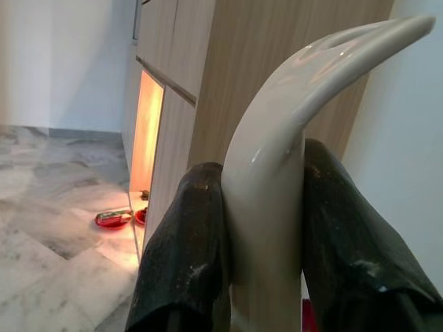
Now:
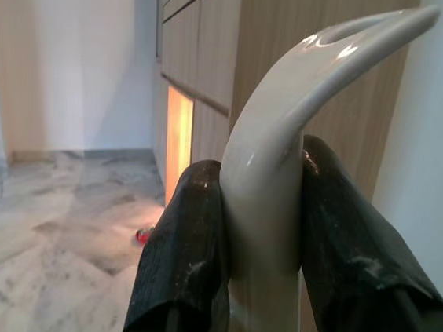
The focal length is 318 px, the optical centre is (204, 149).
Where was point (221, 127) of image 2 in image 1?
[188, 116]
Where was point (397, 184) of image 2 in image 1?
hidden
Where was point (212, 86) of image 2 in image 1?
[183, 74]
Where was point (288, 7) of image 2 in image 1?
[264, 2]
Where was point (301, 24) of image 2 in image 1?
[275, 21]
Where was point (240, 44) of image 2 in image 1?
[213, 33]
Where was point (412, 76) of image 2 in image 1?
[376, 84]
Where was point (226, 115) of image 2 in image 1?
[193, 104]
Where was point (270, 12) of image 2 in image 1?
[246, 5]
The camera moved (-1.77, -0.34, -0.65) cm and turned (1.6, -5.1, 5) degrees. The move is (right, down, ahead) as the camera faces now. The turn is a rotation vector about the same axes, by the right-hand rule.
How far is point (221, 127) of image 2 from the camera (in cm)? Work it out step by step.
Same point in image 1: (188, 116)
Lens distortion: small
Without the rotation = (188, 116) rotated by (-1.6, 5.1, -5) degrees = (214, 125)
Disparity in x = 214 − 221 = -7 px, too small to triangulate
Estimated depth ≈ 76.1 cm
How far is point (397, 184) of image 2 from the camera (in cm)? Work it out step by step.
Same point in image 1: hidden, so can't triangulate
Estimated depth ≈ 79.4 cm
